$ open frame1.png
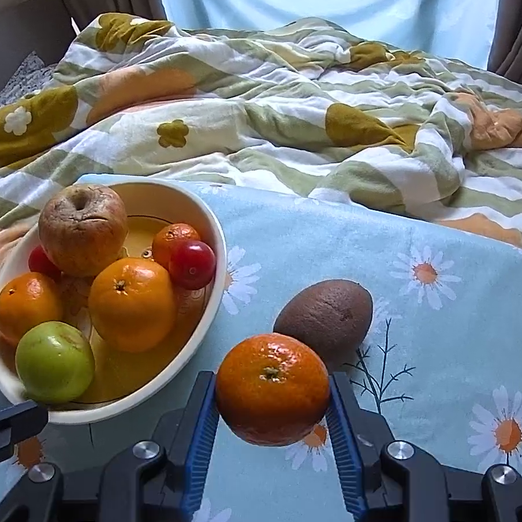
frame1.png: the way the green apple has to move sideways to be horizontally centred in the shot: right.
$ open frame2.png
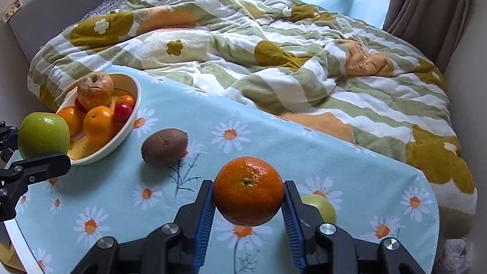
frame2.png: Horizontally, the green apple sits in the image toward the right.
